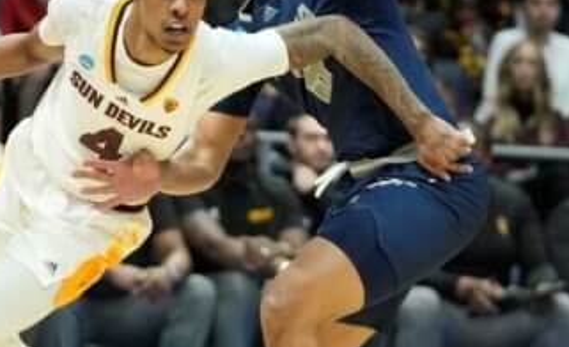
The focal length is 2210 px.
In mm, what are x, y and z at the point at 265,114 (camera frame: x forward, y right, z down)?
(12988, -115, -349)

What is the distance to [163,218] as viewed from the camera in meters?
11.6

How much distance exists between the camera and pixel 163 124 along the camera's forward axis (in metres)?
6.63

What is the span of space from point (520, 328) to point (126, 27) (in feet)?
19.5

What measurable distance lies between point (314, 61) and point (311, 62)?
0.01 meters

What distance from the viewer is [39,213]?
22.2 feet

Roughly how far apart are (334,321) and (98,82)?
3.28 feet

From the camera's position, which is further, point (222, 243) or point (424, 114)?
point (222, 243)

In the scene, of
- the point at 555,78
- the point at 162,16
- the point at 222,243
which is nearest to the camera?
the point at 162,16

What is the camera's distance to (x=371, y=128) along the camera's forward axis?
6743mm

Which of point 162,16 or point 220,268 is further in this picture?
point 220,268

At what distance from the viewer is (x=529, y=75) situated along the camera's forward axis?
13.3m

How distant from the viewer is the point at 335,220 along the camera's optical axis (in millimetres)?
6532

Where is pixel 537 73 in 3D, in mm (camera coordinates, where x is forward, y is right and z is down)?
(13358, 1520, -602)

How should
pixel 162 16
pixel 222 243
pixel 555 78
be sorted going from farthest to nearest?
1. pixel 555 78
2. pixel 222 243
3. pixel 162 16

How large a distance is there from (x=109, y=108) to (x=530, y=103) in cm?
703

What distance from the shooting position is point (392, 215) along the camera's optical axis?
6.46 metres

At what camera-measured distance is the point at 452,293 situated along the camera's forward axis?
12.1m

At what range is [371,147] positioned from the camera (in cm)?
674

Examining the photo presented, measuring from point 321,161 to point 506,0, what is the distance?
11.6 feet

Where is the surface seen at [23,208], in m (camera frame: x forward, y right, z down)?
(6.83, -0.81, 0.11)

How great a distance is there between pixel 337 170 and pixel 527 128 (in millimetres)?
6676

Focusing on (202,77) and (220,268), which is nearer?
(202,77)
